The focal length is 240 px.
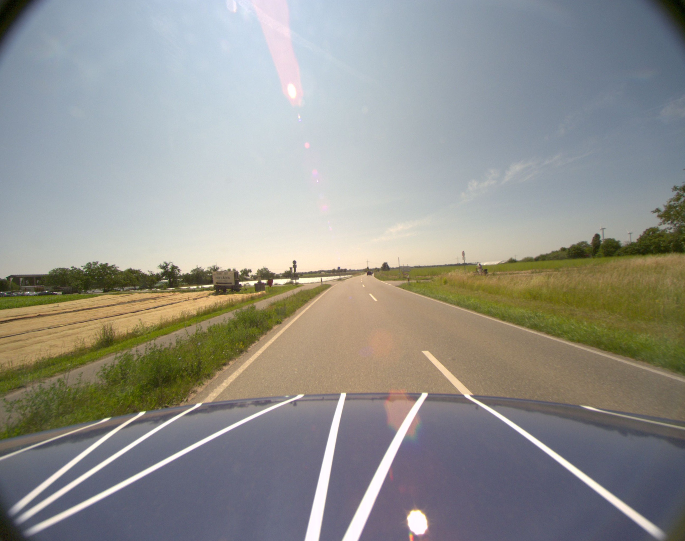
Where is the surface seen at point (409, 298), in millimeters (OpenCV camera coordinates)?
(3815, 1453, 14037)

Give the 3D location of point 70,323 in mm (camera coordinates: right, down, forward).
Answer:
(-18669, 3421, 16407)

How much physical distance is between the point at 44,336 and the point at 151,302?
1757 cm

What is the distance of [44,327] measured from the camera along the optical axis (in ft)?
50.6

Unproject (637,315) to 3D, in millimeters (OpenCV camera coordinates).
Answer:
(8846, 1279, 7259)

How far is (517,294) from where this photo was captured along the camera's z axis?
39.5 ft

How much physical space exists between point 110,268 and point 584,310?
92012 mm

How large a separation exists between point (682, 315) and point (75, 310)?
43.3 meters

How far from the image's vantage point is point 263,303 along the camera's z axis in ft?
55.6

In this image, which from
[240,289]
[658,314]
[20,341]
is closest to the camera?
[658,314]

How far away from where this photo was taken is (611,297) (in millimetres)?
8336

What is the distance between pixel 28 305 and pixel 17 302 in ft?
19.6

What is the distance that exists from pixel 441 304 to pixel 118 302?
4053cm

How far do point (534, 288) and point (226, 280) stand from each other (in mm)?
33024

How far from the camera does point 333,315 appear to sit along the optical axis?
9267 mm

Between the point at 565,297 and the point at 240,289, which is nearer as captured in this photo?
the point at 565,297

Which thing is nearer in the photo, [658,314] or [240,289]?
[658,314]

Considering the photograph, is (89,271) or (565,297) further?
(89,271)

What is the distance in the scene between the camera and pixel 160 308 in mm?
21396

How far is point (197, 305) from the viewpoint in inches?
882

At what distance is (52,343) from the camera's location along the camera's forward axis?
11.3 metres

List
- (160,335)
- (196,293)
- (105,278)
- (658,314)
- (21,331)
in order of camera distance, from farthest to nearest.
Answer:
(105,278) > (196,293) > (21,331) > (160,335) > (658,314)

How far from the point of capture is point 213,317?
12.6 m
